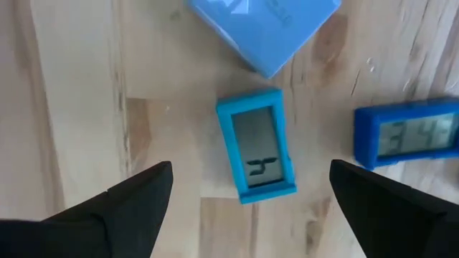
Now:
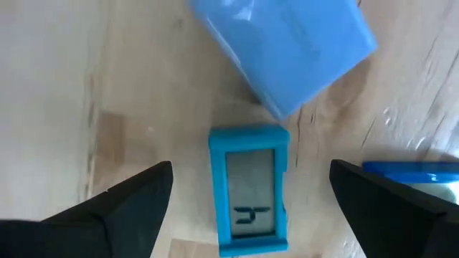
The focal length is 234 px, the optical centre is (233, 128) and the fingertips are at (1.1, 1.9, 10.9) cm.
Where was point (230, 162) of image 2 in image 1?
[236, 122]
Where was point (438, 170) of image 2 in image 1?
[427, 107]
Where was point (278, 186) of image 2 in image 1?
[281, 138]
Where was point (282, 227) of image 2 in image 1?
[289, 174]
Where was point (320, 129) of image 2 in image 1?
[311, 84]
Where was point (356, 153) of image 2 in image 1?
[347, 101]
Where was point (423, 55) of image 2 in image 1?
[396, 2]
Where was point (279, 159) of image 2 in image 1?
[277, 114]
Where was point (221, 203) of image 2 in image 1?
[234, 159]
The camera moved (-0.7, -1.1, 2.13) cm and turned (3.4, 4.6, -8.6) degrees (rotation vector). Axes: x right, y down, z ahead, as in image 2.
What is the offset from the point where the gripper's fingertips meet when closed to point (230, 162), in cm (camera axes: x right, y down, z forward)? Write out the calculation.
Match in image 1: (236, 122)
Lens distortion: small
Without the rotation = (236, 122) rotated by (-3.4, -4.6, 8.6) degrees = (217, 135)
Shift in y = 135 - 162 = -27 px
Pixels from centre = 135 - 128 = 7 px
Depth = (focal length × move down - pixels from centre × move ahead) / shift = (234 × (-1.1) - 7 × 2.13) / (-27) = (-257.4 - 14.91) / (-27) = -272.31 / (-27) = 10.1 cm
Right of the camera = (x - centre x) × depth / focal length = (230 - 233) × 10.1 / 234 = -0.1 cm
Down from the camera = (y - centre y) × depth / focal length = (162 - 128) × 10.1 / 234 = 1.5 cm
From the fingertips = (right, down, depth) - fingertips = (-0.1, 1.5, 10.1) - (1.1, 1.9, 10.9) = (-1.2, -0.4, -0.8) cm
Between the fingers? yes
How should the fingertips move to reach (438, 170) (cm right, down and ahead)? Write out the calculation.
Match in image 1: (427, 107)
Lens distortion: small
Without the rotation = (427, 107) rotated by (-3.4, -4.6, 8.6) degrees = (397, 148)
Shift in x = 397 - 438 = -41 px
Pixels from centre = 397 - 233 = 164 px
Depth = (focal length × move right - pixels from centre × move ahead) / shift = (234 × (-0.7) - 164 × 2.13) / (-41) = (-163.8 - 349.32) / (-41) = -513.12 / (-41) = 12.5 cm
Right of the camera ≈ 11.1 cm
Down from the camera ≈ 2.3 cm
From the fingertips = (right, down, depth) - fingertips = (11.1, 2.3, 12.5) - (1.1, 1.9, 10.9) = (10.0, 0.4, 1.6) cm
Between the fingers? no
